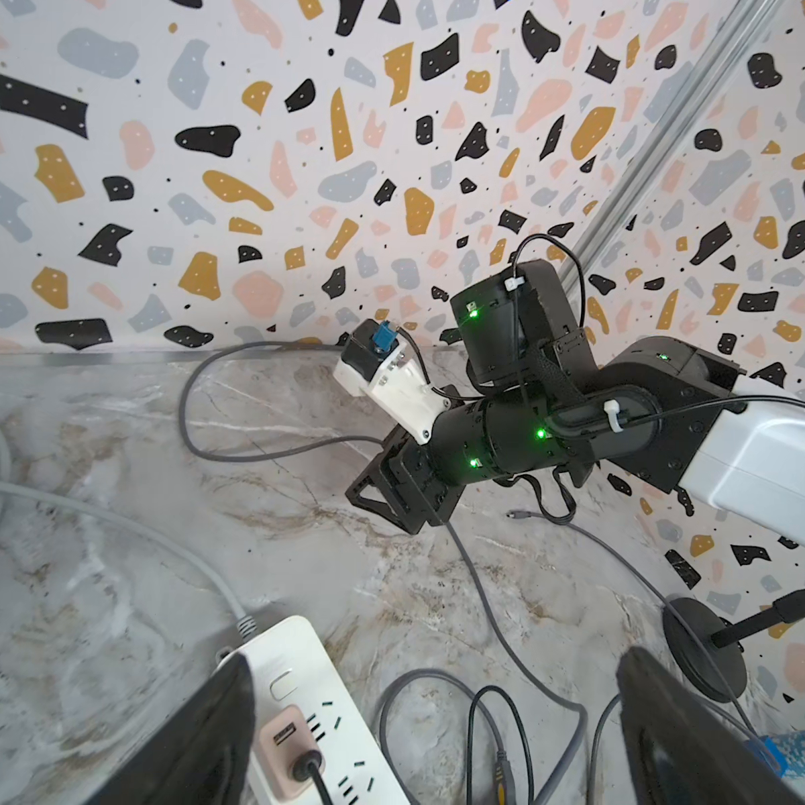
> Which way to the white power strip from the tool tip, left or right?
Left.
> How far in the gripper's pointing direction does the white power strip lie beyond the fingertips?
5.9 in.
